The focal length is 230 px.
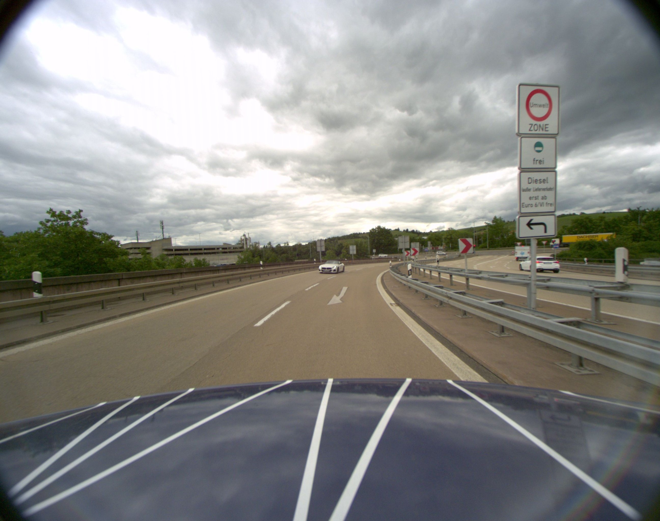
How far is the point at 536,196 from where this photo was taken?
398 cm

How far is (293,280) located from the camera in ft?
53.7

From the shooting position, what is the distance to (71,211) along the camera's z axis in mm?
17719

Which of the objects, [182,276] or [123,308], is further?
[182,276]

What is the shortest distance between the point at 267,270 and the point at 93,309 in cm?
1046

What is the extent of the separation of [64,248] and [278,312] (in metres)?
18.7

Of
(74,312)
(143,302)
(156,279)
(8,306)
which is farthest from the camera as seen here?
(156,279)

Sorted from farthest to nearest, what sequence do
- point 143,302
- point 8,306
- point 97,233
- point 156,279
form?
point 97,233
point 156,279
point 143,302
point 8,306

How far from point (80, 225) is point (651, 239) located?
92.2 m

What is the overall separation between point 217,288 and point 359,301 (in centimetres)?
790

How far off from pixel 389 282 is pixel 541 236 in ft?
35.5

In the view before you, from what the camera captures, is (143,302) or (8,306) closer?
(8,306)

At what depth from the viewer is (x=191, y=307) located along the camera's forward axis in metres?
8.07

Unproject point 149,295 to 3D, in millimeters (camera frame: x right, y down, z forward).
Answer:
(-6147, 1100, 7847)

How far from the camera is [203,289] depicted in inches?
467

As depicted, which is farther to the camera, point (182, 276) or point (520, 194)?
point (182, 276)

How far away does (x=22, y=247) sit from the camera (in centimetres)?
1548

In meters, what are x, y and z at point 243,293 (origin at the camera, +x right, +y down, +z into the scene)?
(-4.11, 1.44, 10.90)

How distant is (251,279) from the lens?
15.9 m

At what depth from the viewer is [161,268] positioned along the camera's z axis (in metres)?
20.0

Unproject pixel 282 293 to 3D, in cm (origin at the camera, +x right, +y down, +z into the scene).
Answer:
(-232, 145, 1099)

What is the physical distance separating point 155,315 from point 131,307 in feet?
5.11

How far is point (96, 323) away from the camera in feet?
19.2
